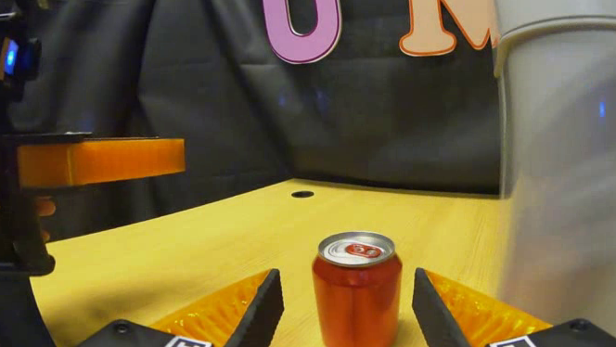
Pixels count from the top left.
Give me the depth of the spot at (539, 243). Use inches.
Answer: roughly 4.0 in
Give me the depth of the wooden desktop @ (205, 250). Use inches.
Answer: roughly 16.1 in
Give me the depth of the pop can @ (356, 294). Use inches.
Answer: roughly 6.3 in
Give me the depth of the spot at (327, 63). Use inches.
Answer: roughly 24.4 in
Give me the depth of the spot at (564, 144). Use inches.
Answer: roughly 3.2 in
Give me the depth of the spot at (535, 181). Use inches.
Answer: roughly 3.9 in
